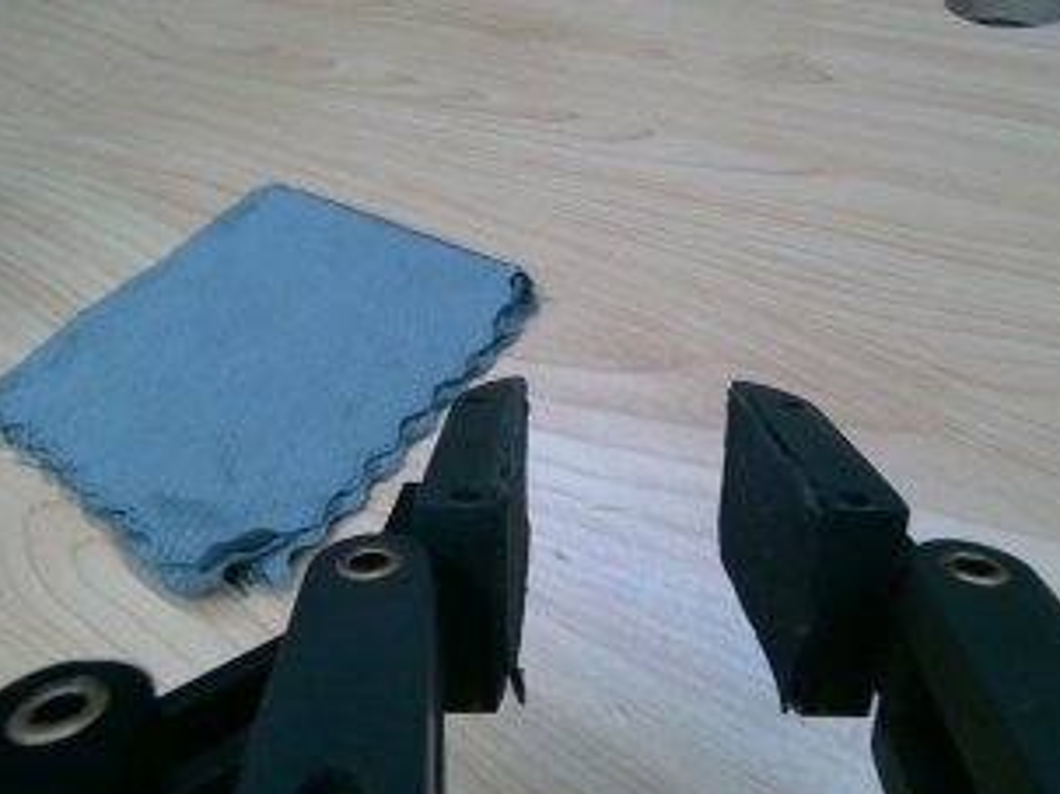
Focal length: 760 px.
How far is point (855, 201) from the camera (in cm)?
24.5
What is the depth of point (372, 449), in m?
0.197
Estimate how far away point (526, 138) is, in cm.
29.1
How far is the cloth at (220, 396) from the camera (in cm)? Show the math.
True span ≈ 12.6 cm
Edges: (106, 515), (388, 224)
Span in the image = √((388 - 106)² + (515 - 224)²) = 405 px
Depth = focal length · true span / span in the image = 760 · 12.6 / 405 = 23.6 cm
